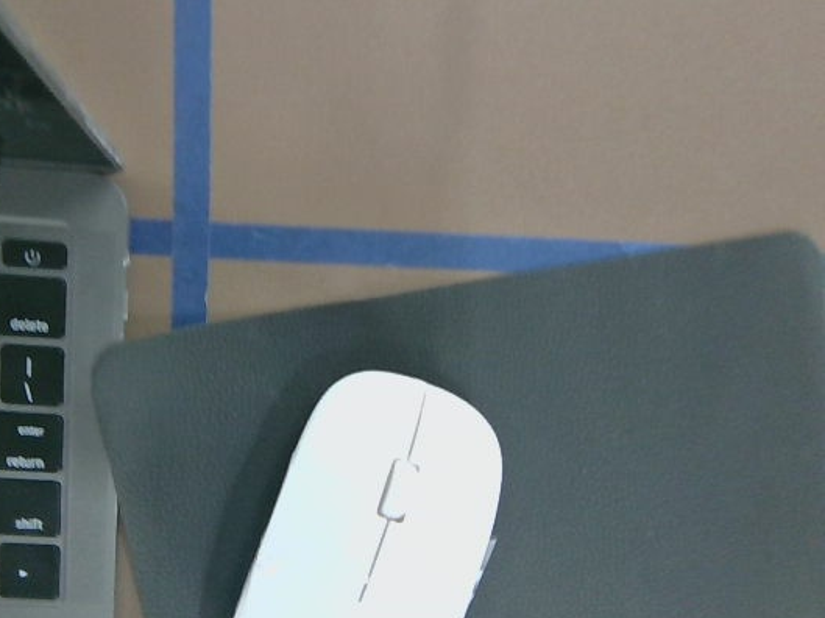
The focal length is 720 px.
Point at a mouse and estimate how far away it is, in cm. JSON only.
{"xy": [376, 543], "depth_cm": 17.9}
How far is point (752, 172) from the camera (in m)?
0.20
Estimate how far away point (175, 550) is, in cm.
20.7
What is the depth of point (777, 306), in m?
0.20
